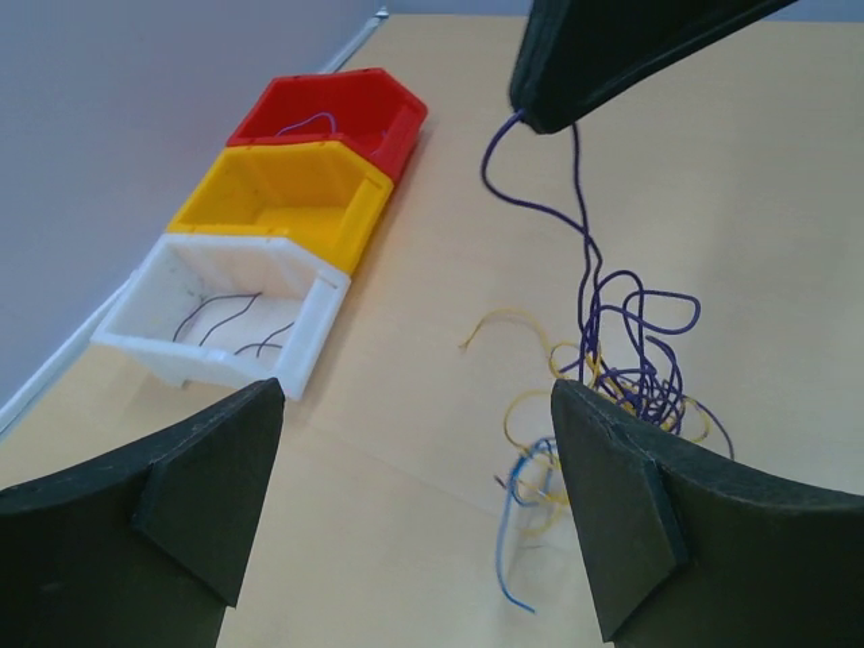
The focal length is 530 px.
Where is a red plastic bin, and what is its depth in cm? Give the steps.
Location: (361, 108)
Edge pixels: (260, 97), (417, 132)
Size in pixels = √((417 - 260)² + (132 - 97)²) = 161 px
Actual size ≈ 18.3 cm
Depth = focal length · actual size / size in pixels = 530 · 18.3 / 161 = 60.2 cm
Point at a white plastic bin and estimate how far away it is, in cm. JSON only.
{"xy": [186, 270], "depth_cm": 51.0}
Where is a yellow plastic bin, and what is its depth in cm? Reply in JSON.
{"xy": [313, 195], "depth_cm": 56.0}
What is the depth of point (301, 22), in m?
0.702
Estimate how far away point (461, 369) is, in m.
0.424
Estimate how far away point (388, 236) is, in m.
0.530
